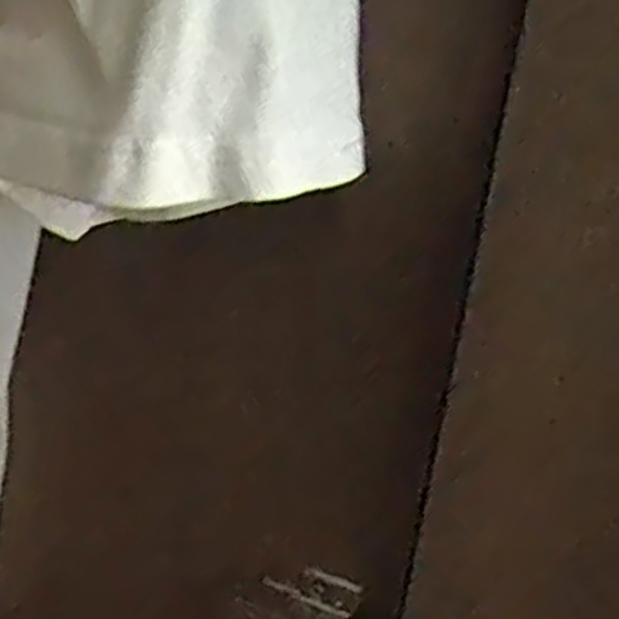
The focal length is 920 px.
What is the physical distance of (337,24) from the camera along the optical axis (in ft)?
0.896

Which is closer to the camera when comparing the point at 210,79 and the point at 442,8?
the point at 210,79

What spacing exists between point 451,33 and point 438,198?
0.056 m

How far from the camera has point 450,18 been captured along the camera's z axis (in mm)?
284

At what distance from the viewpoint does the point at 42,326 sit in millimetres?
392

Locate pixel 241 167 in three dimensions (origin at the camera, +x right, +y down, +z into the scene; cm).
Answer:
(-1.9, -3.9, 25.6)

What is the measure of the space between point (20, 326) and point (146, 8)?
195mm

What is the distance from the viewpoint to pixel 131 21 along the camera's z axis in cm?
23.7

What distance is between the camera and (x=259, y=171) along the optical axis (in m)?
0.257

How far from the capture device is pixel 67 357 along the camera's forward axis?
0.396 metres

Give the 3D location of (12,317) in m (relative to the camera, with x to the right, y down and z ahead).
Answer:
(-0.124, 0.004, 0.387)

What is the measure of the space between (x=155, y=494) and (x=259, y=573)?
0.193 ft

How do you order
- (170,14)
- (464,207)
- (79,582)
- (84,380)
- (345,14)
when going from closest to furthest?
(170,14) → (345,14) → (464,207) → (84,380) → (79,582)

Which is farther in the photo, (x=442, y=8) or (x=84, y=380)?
(x=84, y=380)

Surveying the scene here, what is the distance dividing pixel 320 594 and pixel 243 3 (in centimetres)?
26.3

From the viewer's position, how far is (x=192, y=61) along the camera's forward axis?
0.240 metres

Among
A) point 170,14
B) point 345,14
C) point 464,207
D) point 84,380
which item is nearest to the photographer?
point 170,14

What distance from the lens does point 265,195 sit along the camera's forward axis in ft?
0.847

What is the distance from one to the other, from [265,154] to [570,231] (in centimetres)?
10.6

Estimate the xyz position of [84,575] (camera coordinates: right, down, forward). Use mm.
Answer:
(-115, 135, 464)

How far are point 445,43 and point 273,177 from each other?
0.251ft

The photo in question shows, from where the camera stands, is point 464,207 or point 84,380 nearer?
point 464,207

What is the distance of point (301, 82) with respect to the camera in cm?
26.1
